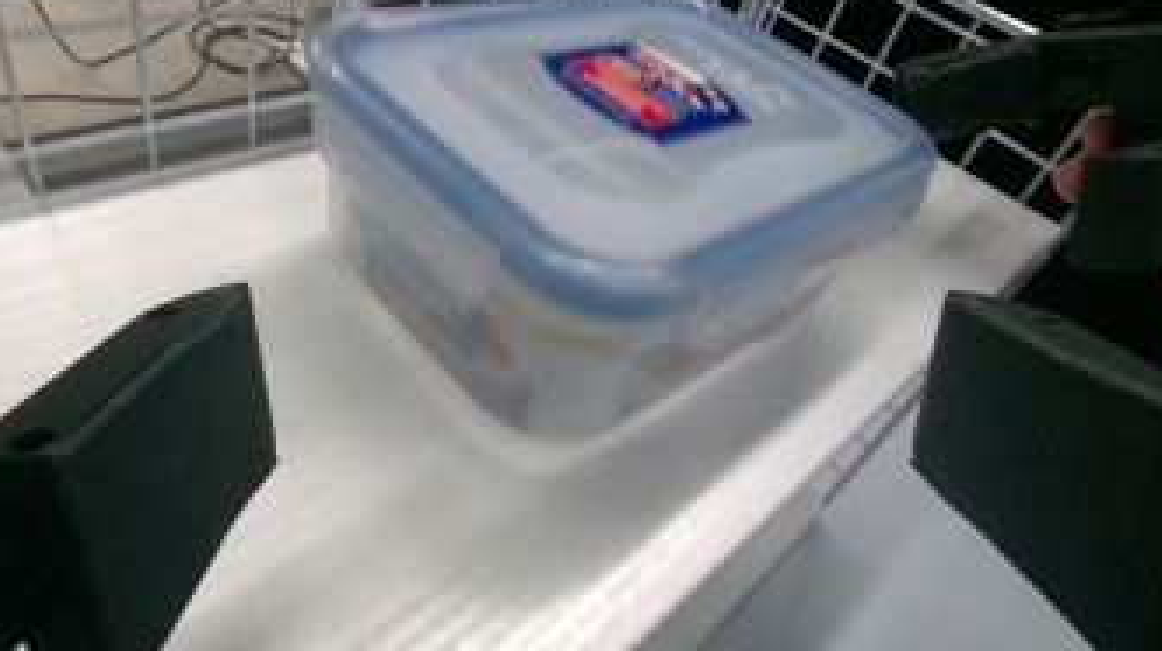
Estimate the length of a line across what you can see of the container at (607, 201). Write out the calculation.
Real size: about 13.1 cm
Opposite edges: (334, 239), (927, 184)
Size in pixels = sqrt((927 - 334)^2 + (239 - 184)^2) = 596 px
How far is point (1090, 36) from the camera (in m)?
0.206
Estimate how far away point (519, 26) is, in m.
0.175
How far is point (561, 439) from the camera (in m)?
0.148
